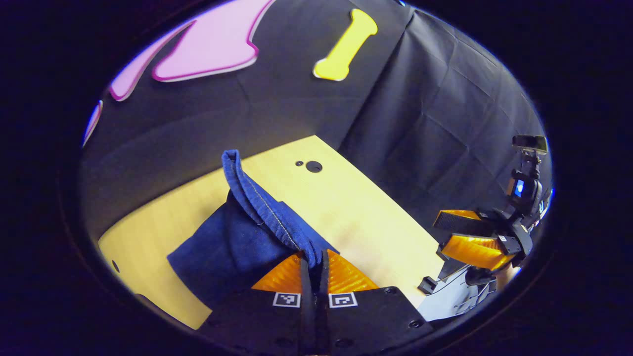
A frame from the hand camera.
[INFO] the spot at (359,244) z distance from camera: 34 cm
[INFO] the spot at (432,109) camera range: 52 cm
[INFO] camera-nearest of the spot at (228,126) and the spot at (207,94): the spot at (207,94)
[INFO] more distant: the spot at (258,202) or the spot at (406,185): the spot at (406,185)
[INFO] Euclidean distance the spot at (228,126) to the spot at (406,185): 84 cm
[INFO] the spot at (283,80) range from camera: 24 cm
[INFO] straight-line distance the spot at (283,80) to the spot at (432,109): 69 cm
